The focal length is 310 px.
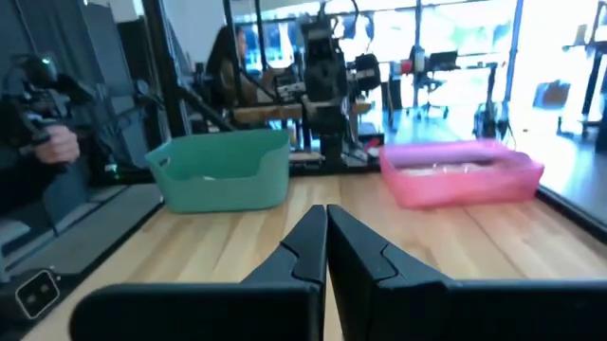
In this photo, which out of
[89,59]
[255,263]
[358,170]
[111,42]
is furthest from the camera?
[111,42]

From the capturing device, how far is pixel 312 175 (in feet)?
2.445

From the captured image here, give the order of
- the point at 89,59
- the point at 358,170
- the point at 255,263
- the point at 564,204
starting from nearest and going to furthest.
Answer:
1. the point at 255,263
2. the point at 564,204
3. the point at 358,170
4. the point at 89,59

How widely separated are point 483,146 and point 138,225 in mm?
739

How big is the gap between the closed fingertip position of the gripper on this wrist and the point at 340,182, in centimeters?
59.1

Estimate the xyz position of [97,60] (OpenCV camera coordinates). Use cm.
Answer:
(-194.7, -102.2, 290.6)

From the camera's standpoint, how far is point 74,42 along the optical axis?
8.840ft

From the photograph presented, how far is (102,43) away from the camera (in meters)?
2.966

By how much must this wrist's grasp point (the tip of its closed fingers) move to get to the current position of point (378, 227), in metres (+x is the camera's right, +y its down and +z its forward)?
(0.115, 0.080, 0.393)

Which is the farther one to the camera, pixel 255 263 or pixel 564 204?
pixel 564 204

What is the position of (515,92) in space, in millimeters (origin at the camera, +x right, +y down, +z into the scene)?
(2636, -927, 3766)

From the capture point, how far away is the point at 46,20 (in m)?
2.477

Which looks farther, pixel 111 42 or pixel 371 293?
pixel 111 42

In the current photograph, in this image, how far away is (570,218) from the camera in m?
0.470

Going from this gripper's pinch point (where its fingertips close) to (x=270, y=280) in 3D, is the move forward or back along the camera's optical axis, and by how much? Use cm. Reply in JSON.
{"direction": "back", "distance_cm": 5.1}

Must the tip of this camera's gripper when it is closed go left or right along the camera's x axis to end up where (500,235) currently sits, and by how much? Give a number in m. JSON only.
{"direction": "right", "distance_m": 0.284}

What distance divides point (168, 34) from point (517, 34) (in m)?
4.322

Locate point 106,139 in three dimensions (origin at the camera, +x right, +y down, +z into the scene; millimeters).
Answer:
(-495, -70, 777)

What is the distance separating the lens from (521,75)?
370.4cm

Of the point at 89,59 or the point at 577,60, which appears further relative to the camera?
the point at 577,60

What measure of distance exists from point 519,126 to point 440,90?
100.7 cm

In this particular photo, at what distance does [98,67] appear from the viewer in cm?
291.6

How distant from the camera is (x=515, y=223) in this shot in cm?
47.9

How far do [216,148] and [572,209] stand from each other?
673 mm

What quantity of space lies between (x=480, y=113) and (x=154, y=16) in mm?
3529

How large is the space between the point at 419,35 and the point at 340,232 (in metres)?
4.348

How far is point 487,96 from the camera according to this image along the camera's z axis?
12.848 ft
